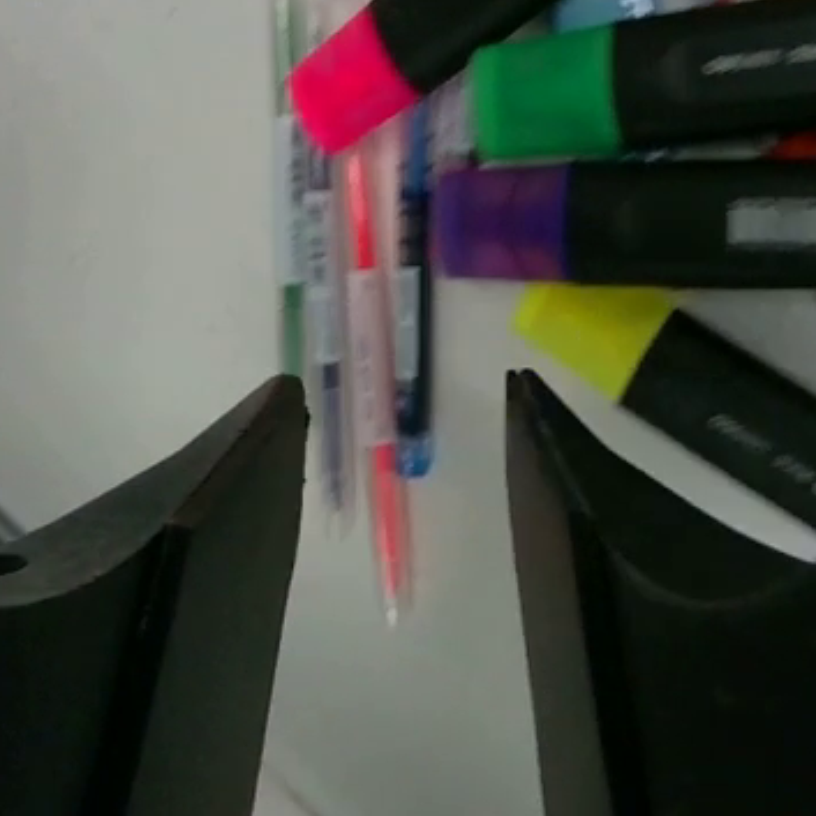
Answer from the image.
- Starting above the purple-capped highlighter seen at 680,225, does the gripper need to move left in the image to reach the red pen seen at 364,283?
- yes
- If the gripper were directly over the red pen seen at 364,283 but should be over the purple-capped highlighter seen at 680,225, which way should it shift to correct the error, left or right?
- right
